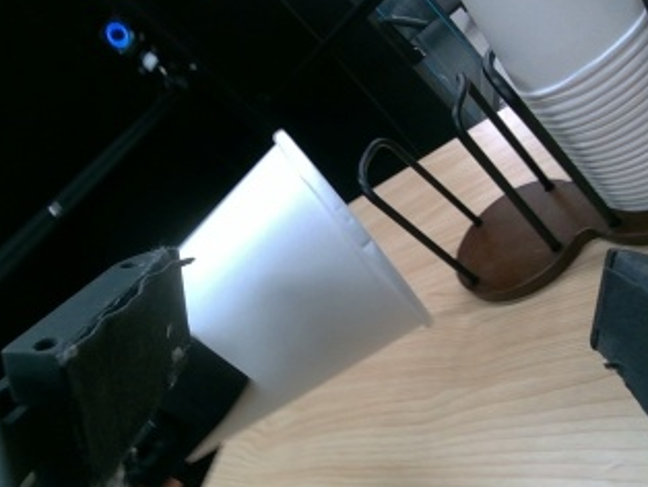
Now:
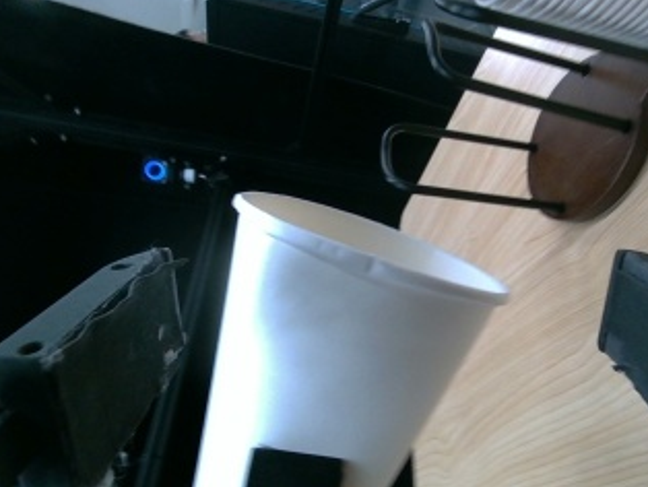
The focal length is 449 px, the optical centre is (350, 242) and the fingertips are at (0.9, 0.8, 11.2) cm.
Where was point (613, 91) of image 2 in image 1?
[561, 215]
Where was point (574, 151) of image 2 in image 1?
[508, 243]
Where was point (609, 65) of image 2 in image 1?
[568, 194]
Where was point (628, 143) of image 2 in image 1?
[551, 260]
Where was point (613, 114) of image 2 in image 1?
[553, 232]
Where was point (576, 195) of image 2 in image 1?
[492, 277]
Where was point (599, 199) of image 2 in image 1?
[507, 289]
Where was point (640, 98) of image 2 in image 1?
[577, 231]
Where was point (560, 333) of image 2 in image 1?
[420, 377]
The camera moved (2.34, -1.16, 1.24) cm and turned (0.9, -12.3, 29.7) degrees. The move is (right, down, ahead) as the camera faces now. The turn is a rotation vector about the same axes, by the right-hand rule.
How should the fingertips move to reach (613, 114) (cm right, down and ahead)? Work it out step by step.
In image 1: (553, 232)
Lens distortion: small, but the shift is too small to rely on once the turn is undone
Estimated depth ≈ 25.9 cm
Right of the camera = (x - centre x) * depth / focal length = (613 - 350) * 25.9 / 449 = 15.2 cm
Down from the camera = (y - centre y) * depth / focal length = (114 - 242) * 25.9 / 449 = -7.4 cm
From the fingertips = (right, down, depth) - fingertips = (15.2, -7.4, 25.9) - (0.9, 0.8, 11.2) = (14.3, -8.2, 14.7) cm
Is that point where the fingertips would close? no
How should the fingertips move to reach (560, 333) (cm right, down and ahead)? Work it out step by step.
In image 1: (420, 377)
Lens distortion: small
Without the rotation = (420, 377) rotated by (-0.9, 12.3, -29.7) degrees = (586, 312)
Shift in x = 586 - 560 = 26 px
Pixels from centre = 586 - 350 = 236 px
Depth = (focal length * move right - pixels from centre * move ahead) / shift = (449 * 2.34 - 236 * 1.24) / 26 = (1050.66 - 292.64) / 26 = 758.02 / 26 = 29.2 cm
Right of the camera = (x - centre x) * depth / focal length = (560 - 350) * 29.2 / 449 = 13.7 cm
Down from the camera = (y - centre y) * depth / focal length = (333 - 242) * 29.2 / 449 = 5.9 cm
From the fingertips = (right, down, depth) - fingertips = (13.7, 5.9, 29.2) - (0.9, 0.8, 11.2) = (12.8, 5.1, 18.0) cm
Is that point where the fingertips would close? no
